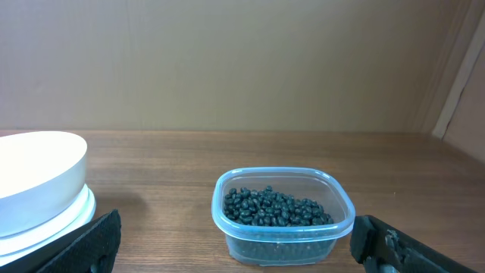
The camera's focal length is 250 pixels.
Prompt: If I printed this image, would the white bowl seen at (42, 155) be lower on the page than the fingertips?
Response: No.

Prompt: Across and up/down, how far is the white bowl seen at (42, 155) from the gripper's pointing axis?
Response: Left: 29.6 cm, then down: 10.6 cm.

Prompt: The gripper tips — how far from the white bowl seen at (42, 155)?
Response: About 39.8 cm.

